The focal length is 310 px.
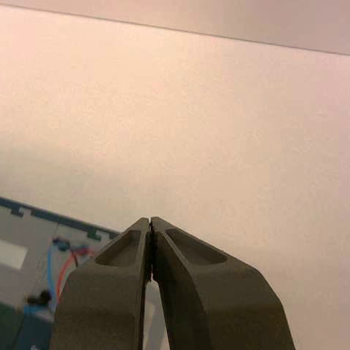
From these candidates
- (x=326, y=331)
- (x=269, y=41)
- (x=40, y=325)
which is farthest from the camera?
(x=269, y=41)

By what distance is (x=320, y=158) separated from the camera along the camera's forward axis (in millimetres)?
464

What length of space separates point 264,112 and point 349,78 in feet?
0.48

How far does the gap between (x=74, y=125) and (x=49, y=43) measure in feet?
0.62

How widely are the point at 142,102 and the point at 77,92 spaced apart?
0.368 feet

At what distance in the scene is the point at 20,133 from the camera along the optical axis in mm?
473

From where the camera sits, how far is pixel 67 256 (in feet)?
1.06

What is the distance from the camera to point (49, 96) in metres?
0.50

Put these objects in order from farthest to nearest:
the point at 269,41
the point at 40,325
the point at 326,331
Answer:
the point at 269,41
the point at 326,331
the point at 40,325

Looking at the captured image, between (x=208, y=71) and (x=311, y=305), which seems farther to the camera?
(x=208, y=71)

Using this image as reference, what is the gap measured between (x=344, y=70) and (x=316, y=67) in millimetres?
39

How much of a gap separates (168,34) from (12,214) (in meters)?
0.40

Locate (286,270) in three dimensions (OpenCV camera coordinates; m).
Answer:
(0.137, 0.121, 0.410)

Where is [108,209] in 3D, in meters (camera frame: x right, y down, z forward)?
(-0.094, 0.049, 0.432)

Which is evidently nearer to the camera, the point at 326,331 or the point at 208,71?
the point at 326,331

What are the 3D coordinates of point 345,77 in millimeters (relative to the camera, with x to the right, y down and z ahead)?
(260, -150, 516)

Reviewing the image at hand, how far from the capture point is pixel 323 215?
43.5 centimetres

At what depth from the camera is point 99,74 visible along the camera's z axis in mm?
514

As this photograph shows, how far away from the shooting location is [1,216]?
33.8cm

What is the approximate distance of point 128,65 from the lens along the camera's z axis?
52.1 centimetres

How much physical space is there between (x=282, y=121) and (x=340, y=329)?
278mm

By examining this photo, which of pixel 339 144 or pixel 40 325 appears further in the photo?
pixel 339 144

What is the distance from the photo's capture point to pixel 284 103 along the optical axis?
0.50m
